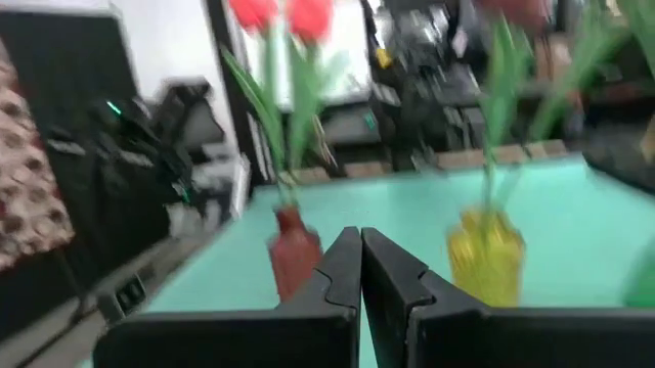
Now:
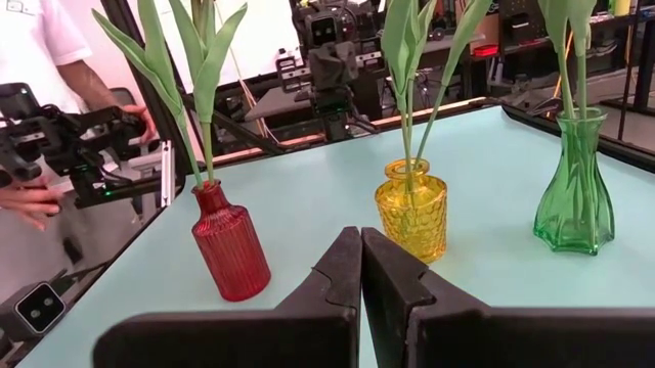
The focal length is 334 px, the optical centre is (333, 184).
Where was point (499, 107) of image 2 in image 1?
[582, 160]
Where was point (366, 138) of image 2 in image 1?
[433, 174]
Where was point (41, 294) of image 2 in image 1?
[132, 282]
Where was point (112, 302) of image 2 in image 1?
[185, 299]
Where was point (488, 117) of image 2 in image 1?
[570, 168]
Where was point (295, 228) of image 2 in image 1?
hidden
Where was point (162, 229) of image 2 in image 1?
[234, 239]
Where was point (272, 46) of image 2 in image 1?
[343, 75]
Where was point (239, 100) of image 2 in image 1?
hidden
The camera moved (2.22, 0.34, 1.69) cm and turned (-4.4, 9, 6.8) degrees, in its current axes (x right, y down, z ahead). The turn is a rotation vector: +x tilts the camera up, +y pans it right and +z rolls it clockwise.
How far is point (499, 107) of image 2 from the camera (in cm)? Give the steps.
In image 1: (582, 160)
Lens distortion: small
Corrected for the turn = (582, 160) rotated by (4.4, -9, -6.8) degrees = (505, 114)
Shift in y = 114 − 107 = 7 px, too small to triangulate
Depth ≈ 73.6 cm
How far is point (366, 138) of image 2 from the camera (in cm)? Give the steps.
In image 1: (433, 174)
Lens distortion: small
Corrected for the turn = (433, 174) rotated by (4.4, -9, -6.8) degrees = (375, 141)
Shift in x = 375 − 366 = 9 px, too small to triangulate
Depth ≈ 74.3 cm
